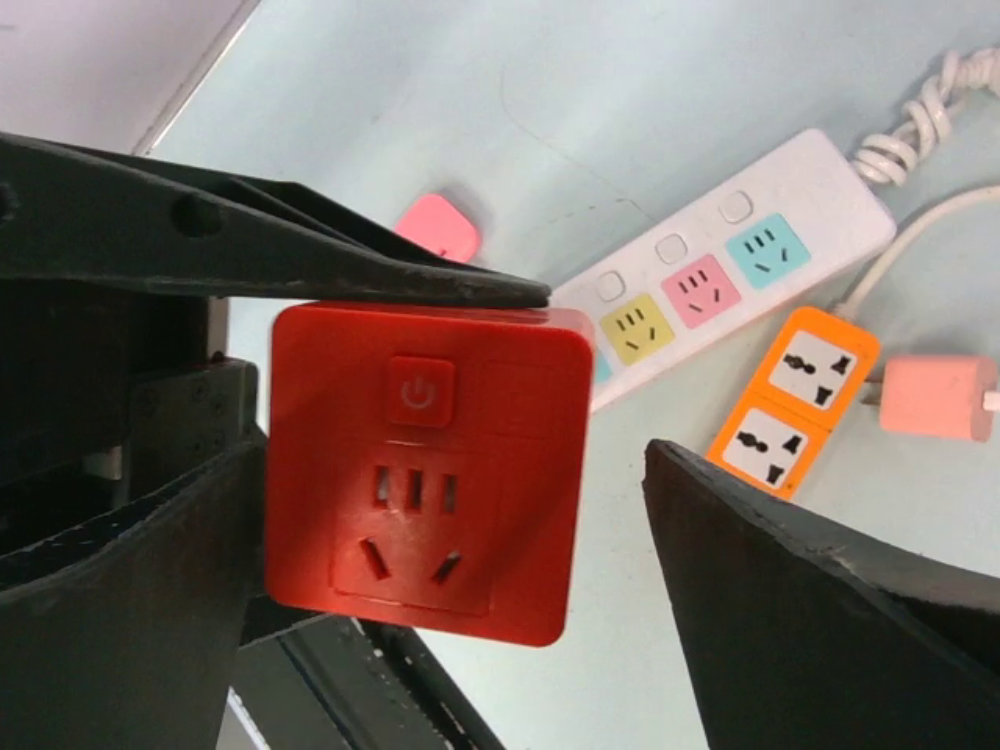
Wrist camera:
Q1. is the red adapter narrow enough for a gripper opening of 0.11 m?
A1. Yes.

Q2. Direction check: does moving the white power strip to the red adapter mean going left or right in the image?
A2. left

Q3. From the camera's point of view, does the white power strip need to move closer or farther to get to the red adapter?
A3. closer

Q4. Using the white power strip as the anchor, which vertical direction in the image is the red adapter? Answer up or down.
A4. down

